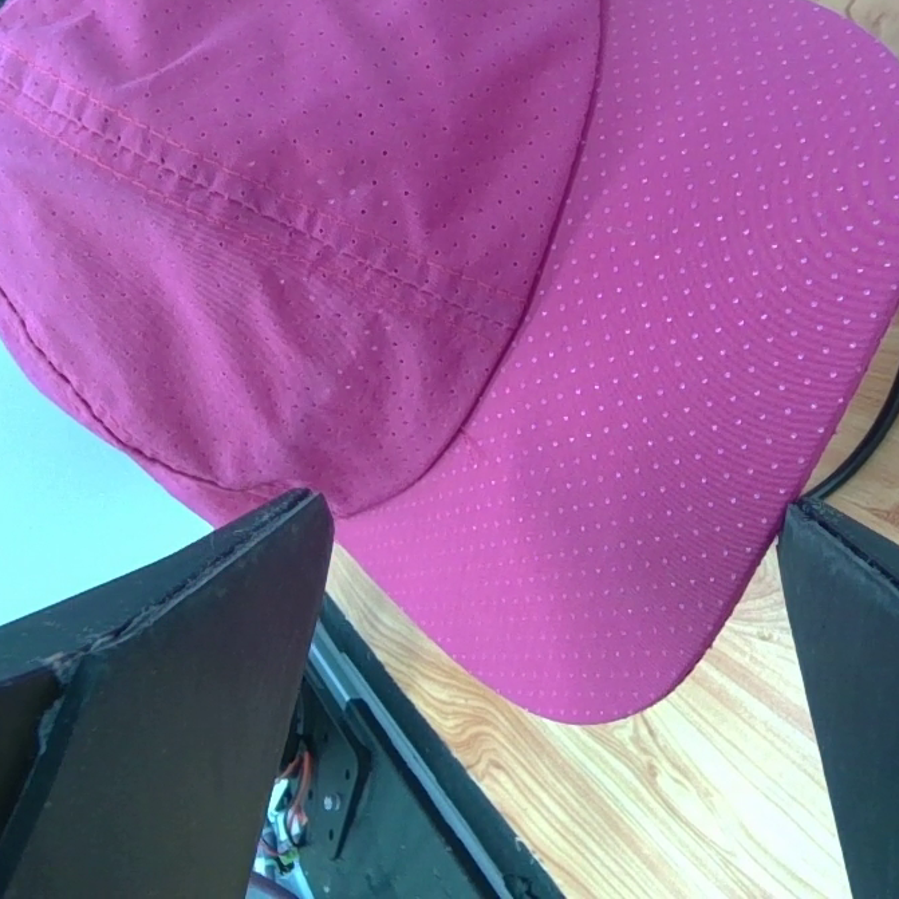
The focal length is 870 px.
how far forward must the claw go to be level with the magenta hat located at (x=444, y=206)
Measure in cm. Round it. 6 cm
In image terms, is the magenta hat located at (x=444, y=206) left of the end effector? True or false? True
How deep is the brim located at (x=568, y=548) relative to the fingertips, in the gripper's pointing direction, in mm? 7 mm
